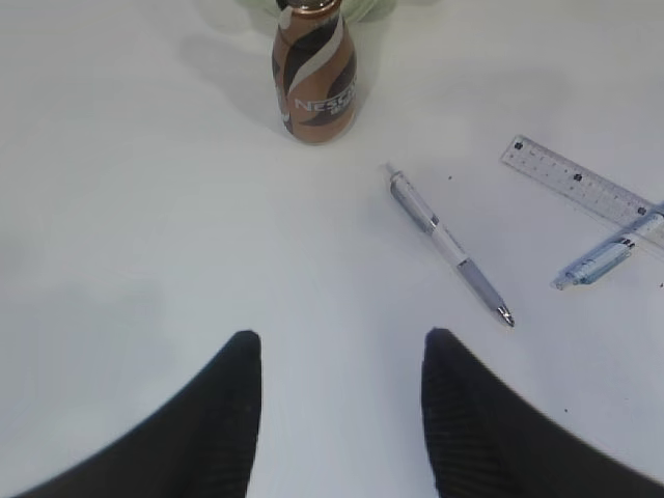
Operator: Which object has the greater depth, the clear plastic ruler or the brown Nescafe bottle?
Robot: That would be the clear plastic ruler.
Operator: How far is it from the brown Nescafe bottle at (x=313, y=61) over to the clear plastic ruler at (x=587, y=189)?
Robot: ~9 inches
